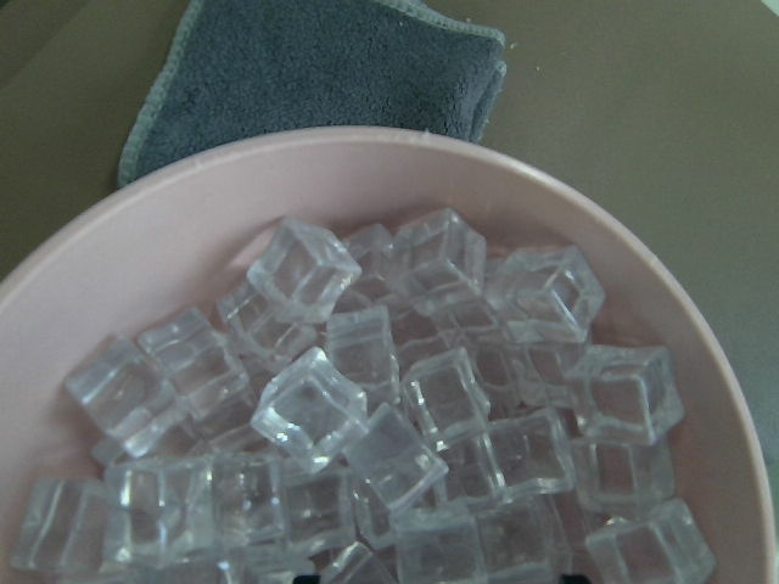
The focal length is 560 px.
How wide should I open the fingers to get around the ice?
2.9cm
